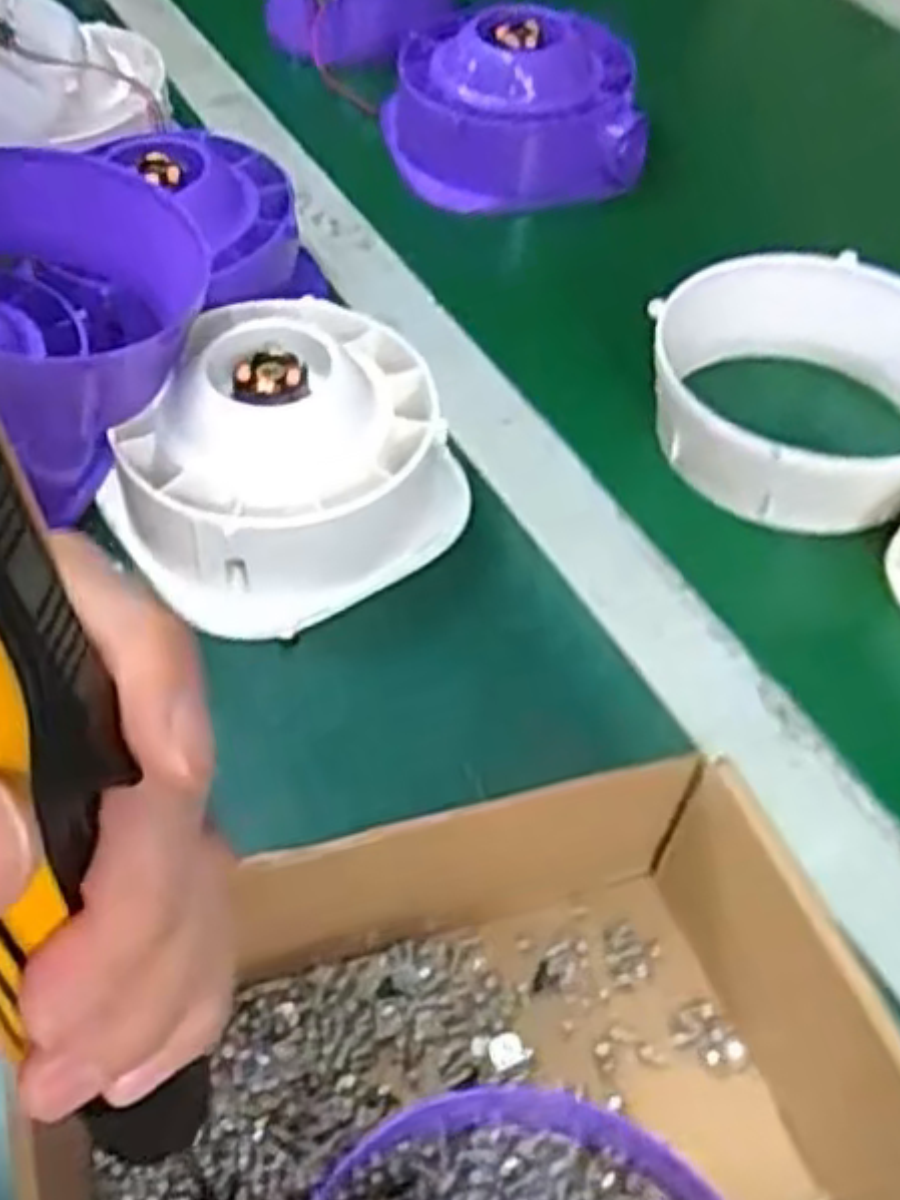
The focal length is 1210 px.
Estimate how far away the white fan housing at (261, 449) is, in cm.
48.3
